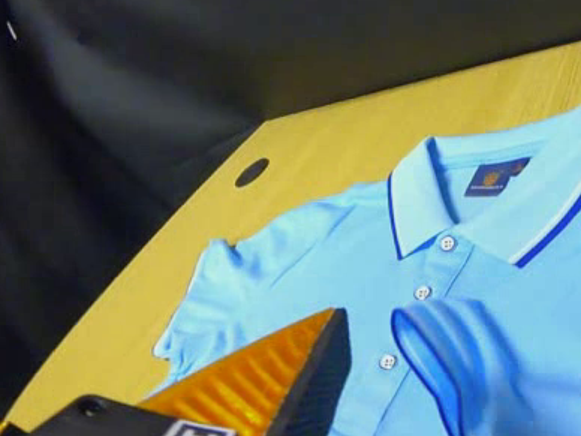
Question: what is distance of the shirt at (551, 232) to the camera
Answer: I'd say 22.4 cm.

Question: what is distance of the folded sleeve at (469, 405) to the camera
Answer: I'd say 18.4 cm.

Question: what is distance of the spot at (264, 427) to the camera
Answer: I'd say 9.7 cm.

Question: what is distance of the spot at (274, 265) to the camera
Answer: I'd say 38.8 cm.

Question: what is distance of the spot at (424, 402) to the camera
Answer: I'd say 20.4 cm.

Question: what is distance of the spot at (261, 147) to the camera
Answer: I'd say 63.8 cm.

